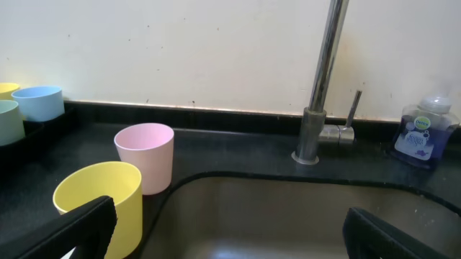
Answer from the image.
If a cord tied at the lens exactly reached the yellow cup seen at (109, 178), would it be too short for the soap bottle seen at (428, 126)?

Yes.

Measuring distance in pixels from the image's bottom edge, which of the yellow cup seen at (109, 178) or the soap bottle seen at (428, 126) is farther?

The soap bottle.

To make 'the soap bottle seen at (428, 126) is ___ the camera than the yellow cup seen at (109, 178)' false, which would you put in the blank, closer to or farther from?

Closer to.

Would shoving the pink cup seen at (145, 140) leftward bring it closer to the middle of the picture?

No.

If the two objects switched spots, which would shift left in the camera's view, the soap bottle seen at (428, 126) or the pink cup seen at (145, 140)?

The soap bottle.

